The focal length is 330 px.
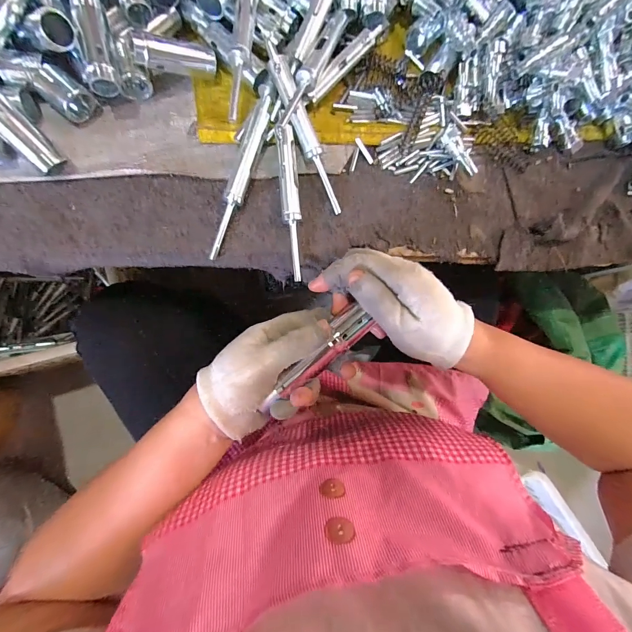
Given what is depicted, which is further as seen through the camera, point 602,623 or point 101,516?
point 101,516

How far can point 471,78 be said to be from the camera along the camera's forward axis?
0.345m

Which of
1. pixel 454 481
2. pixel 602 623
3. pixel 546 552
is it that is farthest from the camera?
pixel 454 481

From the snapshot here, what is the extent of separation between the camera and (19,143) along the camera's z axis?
0.262m

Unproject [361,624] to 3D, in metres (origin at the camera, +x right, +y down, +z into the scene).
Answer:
(0.022, 0.150, 0.159)

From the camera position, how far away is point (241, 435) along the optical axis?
10.08 inches

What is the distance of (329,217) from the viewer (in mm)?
325

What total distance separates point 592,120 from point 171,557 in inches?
23.25

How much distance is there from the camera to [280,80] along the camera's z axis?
296 millimetres

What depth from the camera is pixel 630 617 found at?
0.502 ft

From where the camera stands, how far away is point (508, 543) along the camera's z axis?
180mm

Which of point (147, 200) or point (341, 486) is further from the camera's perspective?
point (147, 200)

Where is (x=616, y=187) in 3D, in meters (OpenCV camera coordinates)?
(0.344, -0.147, 0.373)

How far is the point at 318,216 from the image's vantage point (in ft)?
1.060

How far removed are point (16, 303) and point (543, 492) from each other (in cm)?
112.3

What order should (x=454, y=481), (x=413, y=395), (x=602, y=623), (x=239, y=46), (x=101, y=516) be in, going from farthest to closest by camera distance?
(x=413, y=395)
(x=239, y=46)
(x=101, y=516)
(x=454, y=481)
(x=602, y=623)

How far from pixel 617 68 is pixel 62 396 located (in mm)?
1122

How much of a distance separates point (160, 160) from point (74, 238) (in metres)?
0.103

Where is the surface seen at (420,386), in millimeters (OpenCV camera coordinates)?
(150, 101, 468)

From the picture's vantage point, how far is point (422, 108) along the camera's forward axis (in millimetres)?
337

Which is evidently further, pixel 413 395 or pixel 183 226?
pixel 413 395

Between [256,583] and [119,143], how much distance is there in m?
0.356

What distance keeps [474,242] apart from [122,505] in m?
0.396
